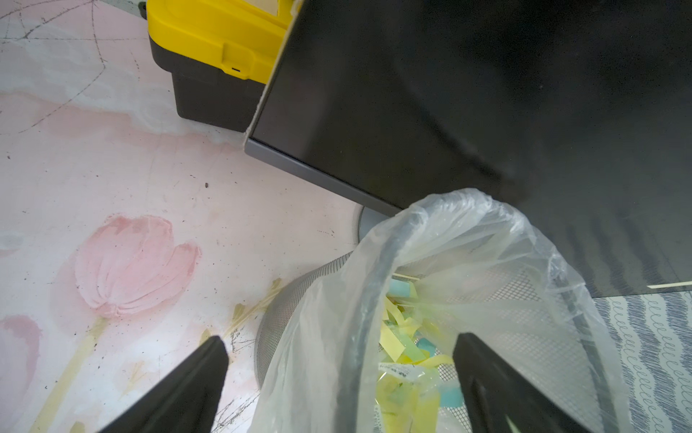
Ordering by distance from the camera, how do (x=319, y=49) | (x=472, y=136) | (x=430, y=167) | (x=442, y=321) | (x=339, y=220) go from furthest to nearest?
(x=339, y=220) → (x=442, y=321) → (x=430, y=167) → (x=472, y=136) → (x=319, y=49)

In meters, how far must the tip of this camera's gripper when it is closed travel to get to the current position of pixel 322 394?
0.020

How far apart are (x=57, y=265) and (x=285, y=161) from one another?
0.271 meters

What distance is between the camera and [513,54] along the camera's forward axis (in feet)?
0.347

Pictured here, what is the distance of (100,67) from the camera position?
1.031 feet

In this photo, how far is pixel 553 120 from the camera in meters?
0.132

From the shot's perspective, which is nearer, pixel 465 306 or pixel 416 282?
pixel 465 306

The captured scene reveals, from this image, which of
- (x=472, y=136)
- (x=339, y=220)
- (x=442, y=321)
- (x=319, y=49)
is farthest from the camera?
(x=339, y=220)

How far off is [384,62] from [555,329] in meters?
0.234

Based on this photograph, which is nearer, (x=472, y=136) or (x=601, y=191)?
(x=472, y=136)

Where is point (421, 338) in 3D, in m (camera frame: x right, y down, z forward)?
(0.095, 0.142, 0.290)

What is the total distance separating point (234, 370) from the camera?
29.3 cm

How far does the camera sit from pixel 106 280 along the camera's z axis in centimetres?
26.1

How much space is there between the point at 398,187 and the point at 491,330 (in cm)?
15.9

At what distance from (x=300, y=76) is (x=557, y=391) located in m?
0.283

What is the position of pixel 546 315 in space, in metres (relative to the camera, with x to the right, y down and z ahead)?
(0.169, 0.081, 0.200)

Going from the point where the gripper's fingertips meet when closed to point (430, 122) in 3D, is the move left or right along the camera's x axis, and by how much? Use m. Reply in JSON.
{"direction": "right", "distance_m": 0.052}

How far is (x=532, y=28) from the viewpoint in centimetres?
9.7

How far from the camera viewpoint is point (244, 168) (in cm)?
37.0

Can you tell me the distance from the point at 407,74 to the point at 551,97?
2.88 inches

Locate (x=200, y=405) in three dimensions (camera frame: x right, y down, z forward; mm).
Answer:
(-47, 61, 81)

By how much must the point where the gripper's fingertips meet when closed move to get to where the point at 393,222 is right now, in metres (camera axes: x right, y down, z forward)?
(0.028, -0.045, 0.037)

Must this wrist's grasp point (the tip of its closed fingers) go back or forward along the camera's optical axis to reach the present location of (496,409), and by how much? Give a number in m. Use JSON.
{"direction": "back", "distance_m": 0.018}

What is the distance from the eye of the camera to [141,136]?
0.315 metres

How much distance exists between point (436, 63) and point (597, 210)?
199 mm

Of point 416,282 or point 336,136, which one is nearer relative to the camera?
point 336,136

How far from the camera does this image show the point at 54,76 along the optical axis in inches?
11.34
